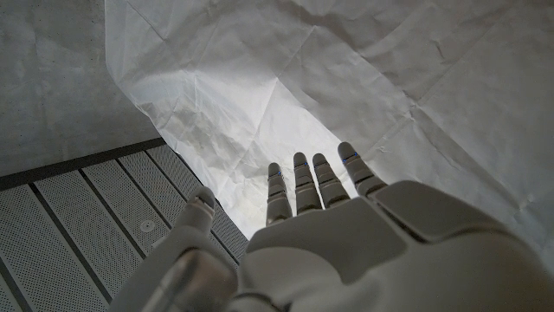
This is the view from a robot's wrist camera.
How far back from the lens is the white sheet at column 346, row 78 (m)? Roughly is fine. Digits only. 0.37
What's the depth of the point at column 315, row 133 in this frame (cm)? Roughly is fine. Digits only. 41
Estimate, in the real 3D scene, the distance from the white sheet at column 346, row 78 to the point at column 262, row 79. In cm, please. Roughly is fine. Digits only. 18
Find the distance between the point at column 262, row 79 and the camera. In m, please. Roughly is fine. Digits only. 0.44
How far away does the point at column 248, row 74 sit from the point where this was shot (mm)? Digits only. 461
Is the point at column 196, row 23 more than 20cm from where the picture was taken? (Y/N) Y.
